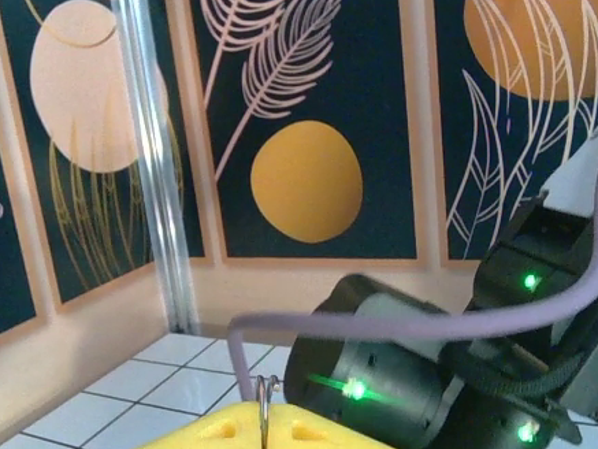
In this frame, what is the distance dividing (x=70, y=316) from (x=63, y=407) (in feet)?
0.414

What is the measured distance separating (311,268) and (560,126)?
1.247 feet

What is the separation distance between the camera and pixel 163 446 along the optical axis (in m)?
0.073

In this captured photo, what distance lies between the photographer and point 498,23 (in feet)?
2.178

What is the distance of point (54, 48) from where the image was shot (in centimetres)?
71.5

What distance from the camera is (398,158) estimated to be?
2.450 ft

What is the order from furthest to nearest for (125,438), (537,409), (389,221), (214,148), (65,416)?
(214,148) > (389,221) > (65,416) > (125,438) > (537,409)

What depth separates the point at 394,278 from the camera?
787mm

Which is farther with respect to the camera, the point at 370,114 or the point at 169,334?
the point at 169,334

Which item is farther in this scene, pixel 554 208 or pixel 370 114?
pixel 370 114

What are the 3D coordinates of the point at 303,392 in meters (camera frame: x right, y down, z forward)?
(0.002, 0.074, 0.237)

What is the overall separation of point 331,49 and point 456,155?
0.716ft

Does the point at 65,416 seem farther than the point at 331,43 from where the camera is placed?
No

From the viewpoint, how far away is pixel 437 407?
235 mm

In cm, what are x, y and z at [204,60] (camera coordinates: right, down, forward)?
(-14.5, -24.9, 82.2)

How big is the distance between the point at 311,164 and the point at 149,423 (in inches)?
16.33

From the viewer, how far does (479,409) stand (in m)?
0.240

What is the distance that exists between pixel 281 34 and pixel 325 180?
214mm

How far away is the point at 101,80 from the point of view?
2.621 ft

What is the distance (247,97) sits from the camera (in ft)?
2.663

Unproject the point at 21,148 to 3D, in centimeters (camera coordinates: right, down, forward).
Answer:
(-35.6, -9.8, 66.5)

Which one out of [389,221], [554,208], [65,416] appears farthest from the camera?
[389,221]

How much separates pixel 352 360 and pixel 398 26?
1.905 ft
